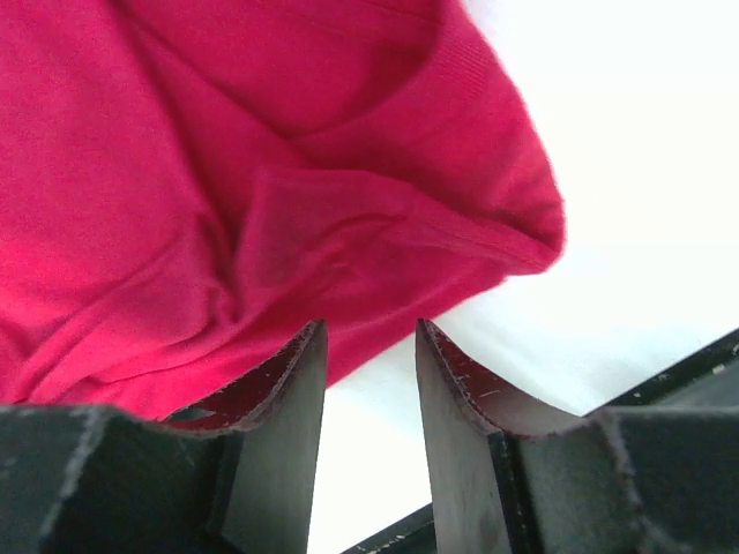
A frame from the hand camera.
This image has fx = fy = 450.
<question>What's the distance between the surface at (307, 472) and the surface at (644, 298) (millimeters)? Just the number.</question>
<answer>128</answer>
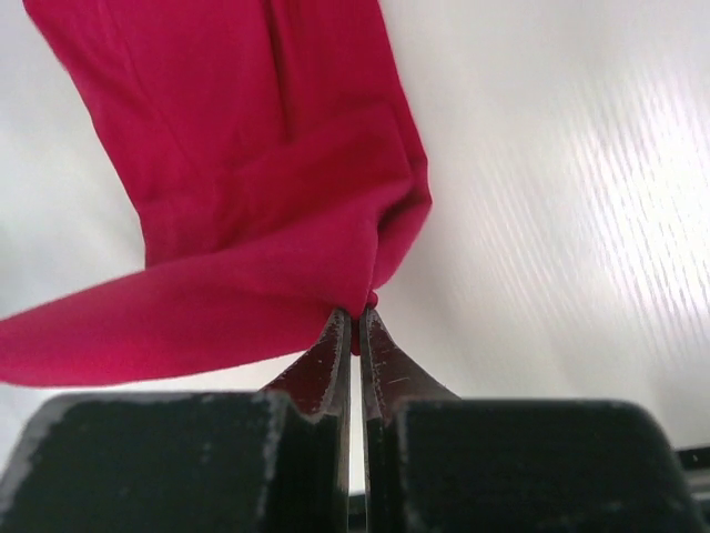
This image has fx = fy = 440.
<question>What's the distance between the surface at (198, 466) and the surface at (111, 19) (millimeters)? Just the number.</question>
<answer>383</answer>
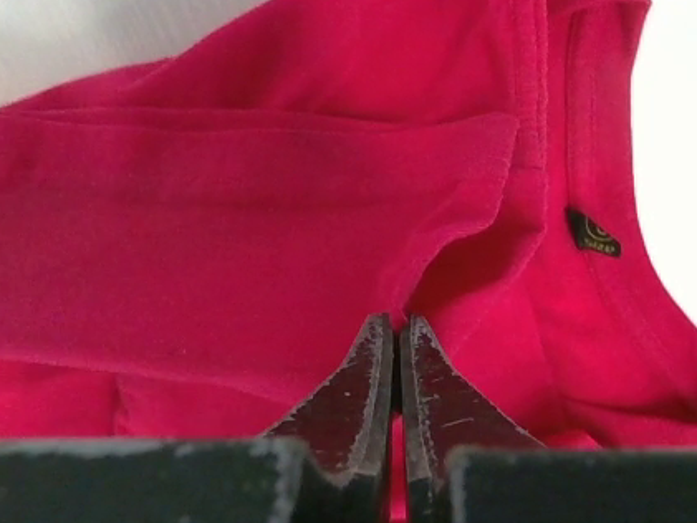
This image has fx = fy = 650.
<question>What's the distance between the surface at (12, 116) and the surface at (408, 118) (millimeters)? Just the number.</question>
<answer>121</answer>
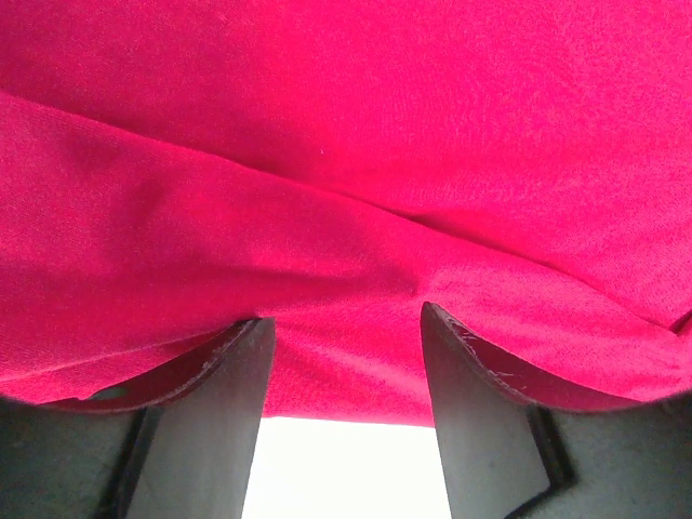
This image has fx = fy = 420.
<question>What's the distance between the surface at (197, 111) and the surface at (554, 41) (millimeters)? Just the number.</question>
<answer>129</answer>
